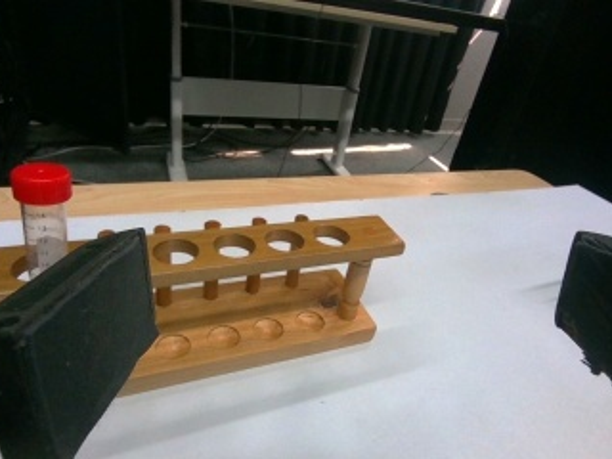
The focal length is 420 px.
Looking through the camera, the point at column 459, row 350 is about 30.5 cm away.
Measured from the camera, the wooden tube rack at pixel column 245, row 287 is 30.5 cm away.
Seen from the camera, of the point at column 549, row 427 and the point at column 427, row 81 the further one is the point at column 427, row 81.
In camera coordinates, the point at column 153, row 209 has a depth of 42.9 cm.
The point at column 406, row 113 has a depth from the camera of 253.1 cm.
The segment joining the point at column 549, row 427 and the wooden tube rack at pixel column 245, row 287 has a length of 22.2 cm.
